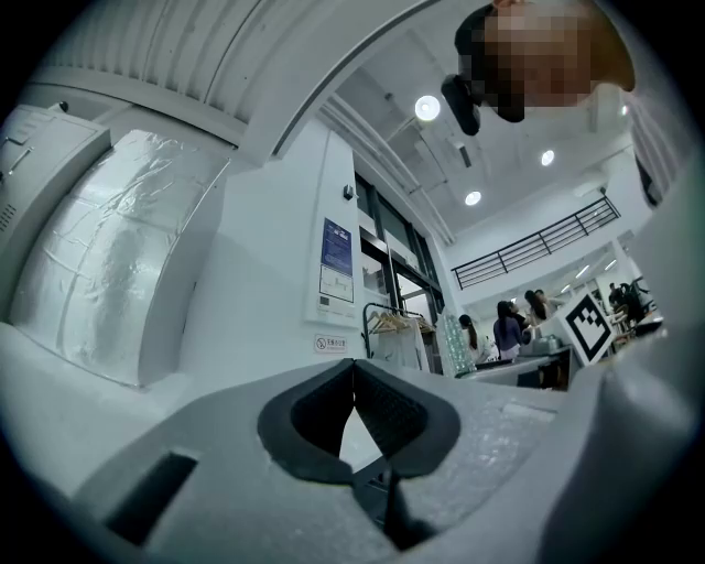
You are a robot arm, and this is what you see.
how far between the spot at pixel (400, 277) and the spot at pixel (295, 190)
Give it in centimeters. Tell me briefly.
Answer: That's roughly 243 centimeters.
I'd like to know the distance between the spot at pixel (404, 258) and the spot at pixel (310, 139). Give it in centimeters. Tell me briefly.
Answer: Somewhere around 270 centimeters.
Looking at this photo, is the spot at pixel (371, 253) or the spot at pixel (400, 277) farther from where the picture was taken? Tell me briefly.
Answer: The spot at pixel (400, 277).
